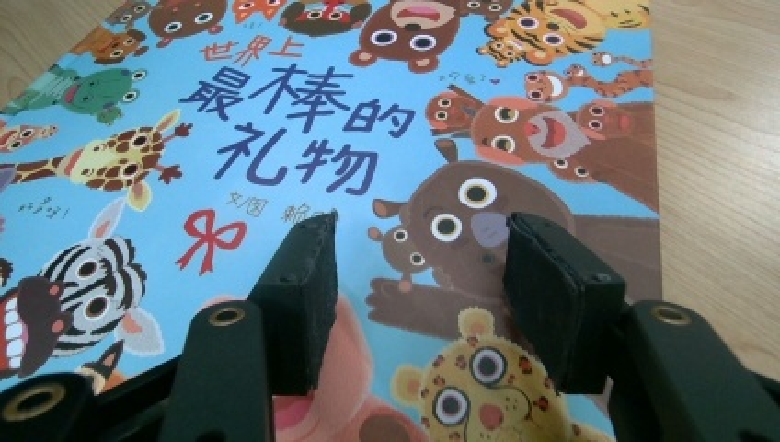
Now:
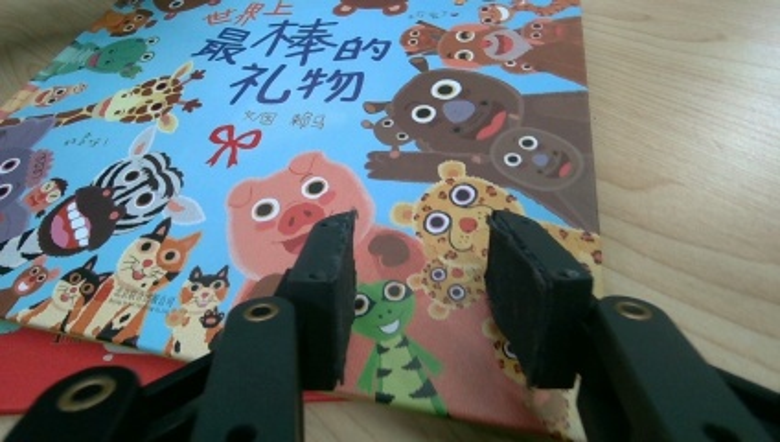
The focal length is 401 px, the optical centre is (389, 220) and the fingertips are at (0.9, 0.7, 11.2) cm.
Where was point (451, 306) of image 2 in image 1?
out of view
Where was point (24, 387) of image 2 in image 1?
out of view
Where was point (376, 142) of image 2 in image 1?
[383, 264]
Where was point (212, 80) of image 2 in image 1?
[198, 140]
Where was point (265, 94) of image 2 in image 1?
[257, 170]
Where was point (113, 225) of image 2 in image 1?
[54, 341]
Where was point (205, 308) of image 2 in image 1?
out of view
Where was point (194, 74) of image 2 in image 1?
[178, 129]
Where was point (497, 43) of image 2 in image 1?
[546, 130]
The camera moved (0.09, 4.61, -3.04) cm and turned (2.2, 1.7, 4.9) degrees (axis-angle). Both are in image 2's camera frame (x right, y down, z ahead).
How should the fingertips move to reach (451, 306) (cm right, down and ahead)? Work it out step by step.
Match in image 1: out of view, so can't triangulate
Depth by eye ≈ 10.9 cm
Right of the camera = (x - centre x) · depth / focal length = (451 - 389) · 10.9 / 401 = 1.7 cm
Down from the camera = (y - centre y) · depth / focal length = (306 - 220) · 10.9 / 401 = 2.3 cm
From the fingertips = (right, down, depth) - fingertips = (1.7, 2.3, 10.9) - (0.9, 0.7, 11.2) = (0.8, 1.6, -0.3) cm
Between the fingers? maybe
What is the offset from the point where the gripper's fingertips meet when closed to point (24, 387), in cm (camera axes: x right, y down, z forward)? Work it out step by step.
Match in image 1: out of view, so can't triangulate
Depth by eye ≈ 12.2 cm
Right of the camera = (x - centre x) · depth / focal length = (24 - 389) · 12.2 / 401 = -11.1 cm
Down from the camera = (y - centre y) · depth / focal length = (387 - 220) · 12.2 / 401 = 5.1 cm
From the fingertips = (right, down, depth) - fingertips = (-11.1, 5.1, 12.2) - (0.9, 0.7, 11.2) = (-12.0, 4.4, 1.0) cm
Between the fingers? no
